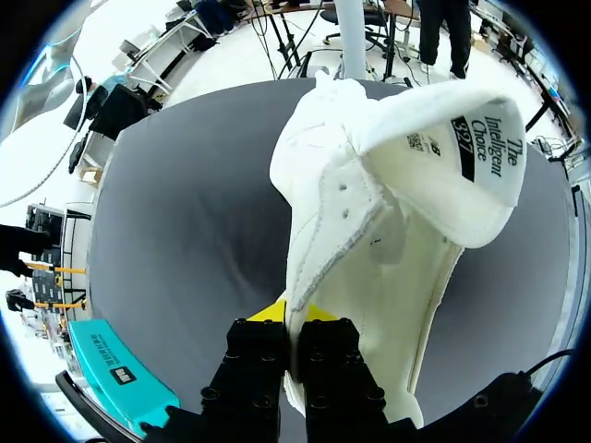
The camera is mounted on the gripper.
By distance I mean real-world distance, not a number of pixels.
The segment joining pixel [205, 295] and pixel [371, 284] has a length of 23.0 cm.
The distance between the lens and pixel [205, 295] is 25.6 cm.
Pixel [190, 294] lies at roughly 26.3 cm from the camera.
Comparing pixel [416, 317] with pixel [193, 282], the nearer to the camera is pixel [416, 317].
